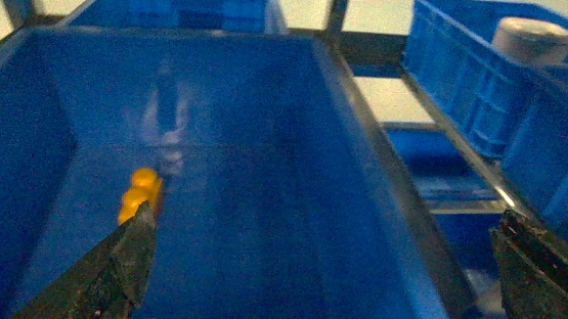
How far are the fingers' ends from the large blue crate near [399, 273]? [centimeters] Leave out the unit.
18.1
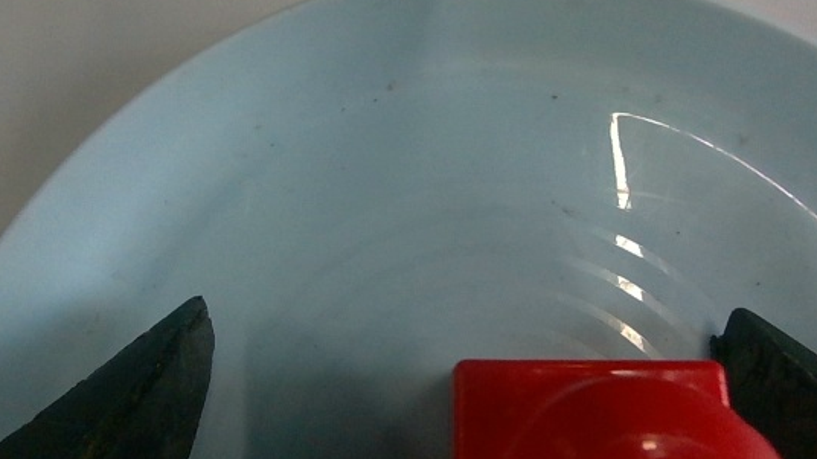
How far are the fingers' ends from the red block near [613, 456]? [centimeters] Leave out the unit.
4.1
